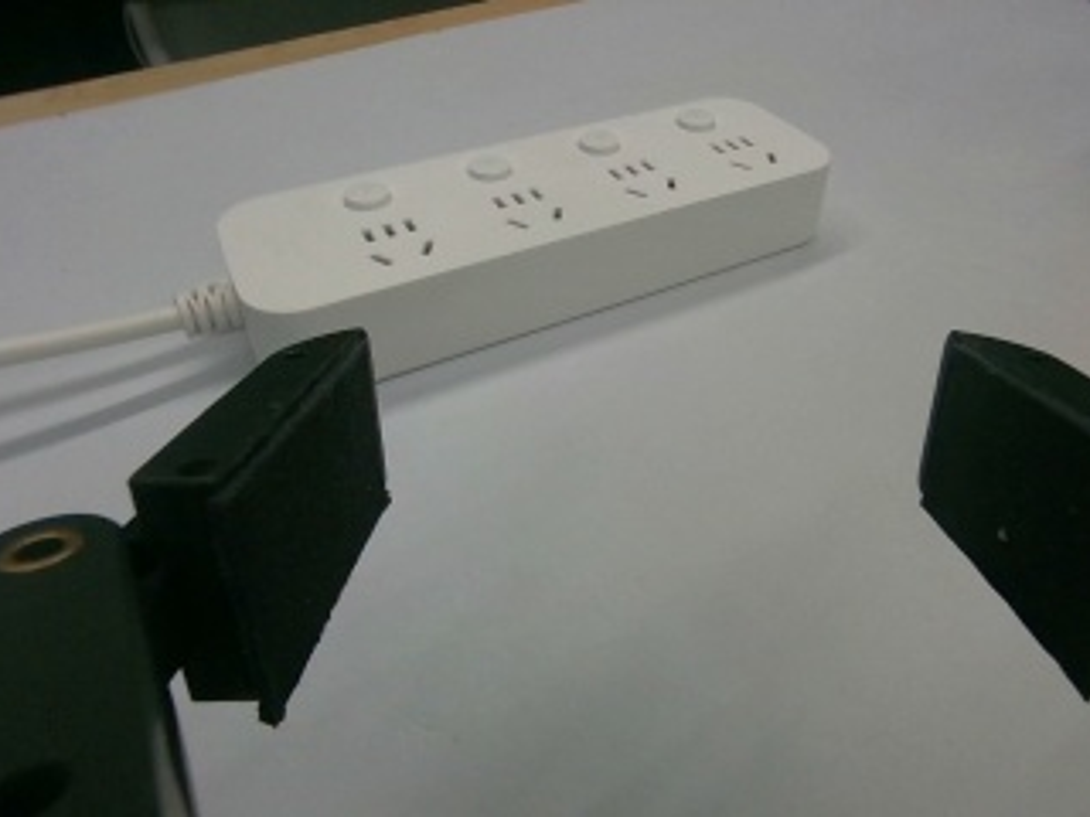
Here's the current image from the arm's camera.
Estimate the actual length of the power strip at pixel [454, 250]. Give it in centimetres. 19.2 centimetres
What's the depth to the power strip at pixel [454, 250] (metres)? 0.214 metres
